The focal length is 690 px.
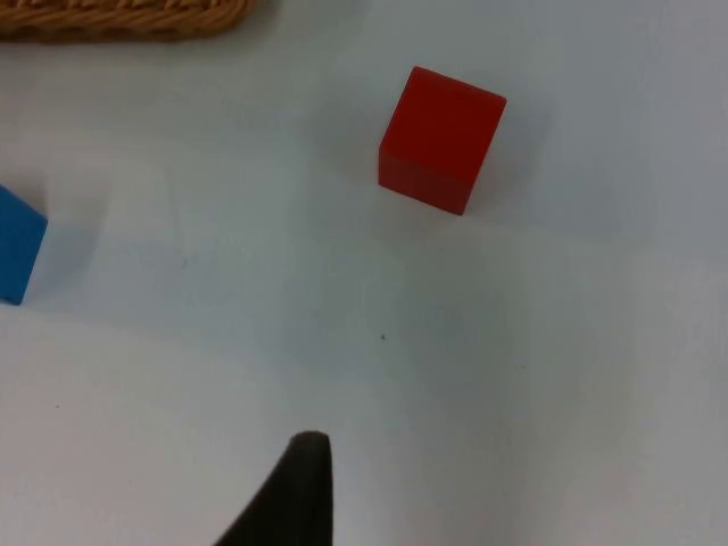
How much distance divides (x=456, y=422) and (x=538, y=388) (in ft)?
0.15

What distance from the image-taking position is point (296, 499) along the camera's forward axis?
0.09 meters

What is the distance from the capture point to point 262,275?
1.189 ft

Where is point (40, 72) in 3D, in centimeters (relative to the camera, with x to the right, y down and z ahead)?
(-18.0, -12.3, 39.1)

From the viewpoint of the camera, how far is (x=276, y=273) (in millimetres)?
363

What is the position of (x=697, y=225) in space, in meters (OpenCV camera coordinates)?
(0.176, -0.035, 0.367)

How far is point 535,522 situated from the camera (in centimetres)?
33.2

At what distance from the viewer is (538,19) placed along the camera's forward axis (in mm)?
397

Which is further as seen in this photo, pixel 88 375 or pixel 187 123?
pixel 187 123

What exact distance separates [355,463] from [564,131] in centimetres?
21.0

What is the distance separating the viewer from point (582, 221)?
368 mm

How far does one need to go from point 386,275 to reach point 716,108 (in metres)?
0.20

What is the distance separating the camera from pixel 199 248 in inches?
14.42

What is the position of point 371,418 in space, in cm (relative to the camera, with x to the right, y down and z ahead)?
(0.4, 6.2, 34.5)

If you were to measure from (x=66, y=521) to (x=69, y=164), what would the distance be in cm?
18.5

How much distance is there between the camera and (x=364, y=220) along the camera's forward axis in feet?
1.21

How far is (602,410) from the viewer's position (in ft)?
1.13

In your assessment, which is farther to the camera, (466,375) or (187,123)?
(187,123)

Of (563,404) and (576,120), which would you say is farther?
(576,120)

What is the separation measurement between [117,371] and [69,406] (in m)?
0.03

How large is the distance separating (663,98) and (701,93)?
21 millimetres
